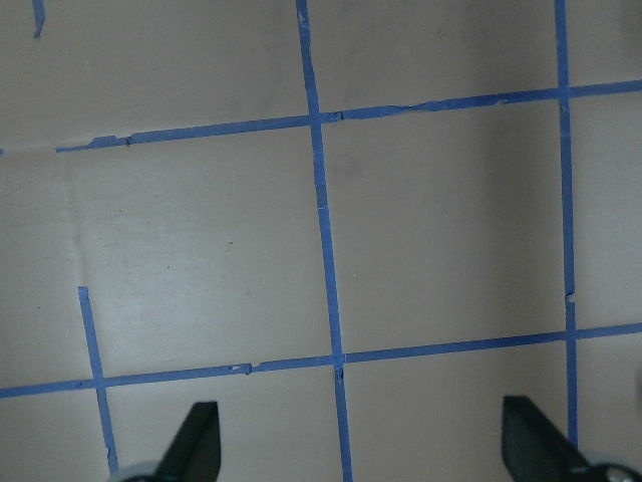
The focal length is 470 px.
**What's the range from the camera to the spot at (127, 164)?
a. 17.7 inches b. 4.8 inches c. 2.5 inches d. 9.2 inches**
a

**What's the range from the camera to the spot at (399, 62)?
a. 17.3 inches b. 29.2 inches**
a

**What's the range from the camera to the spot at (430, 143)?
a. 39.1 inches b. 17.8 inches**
b

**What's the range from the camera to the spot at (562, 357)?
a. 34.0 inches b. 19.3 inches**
b

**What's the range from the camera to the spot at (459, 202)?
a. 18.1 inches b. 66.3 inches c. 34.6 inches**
a

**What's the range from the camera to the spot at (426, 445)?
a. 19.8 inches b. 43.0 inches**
a

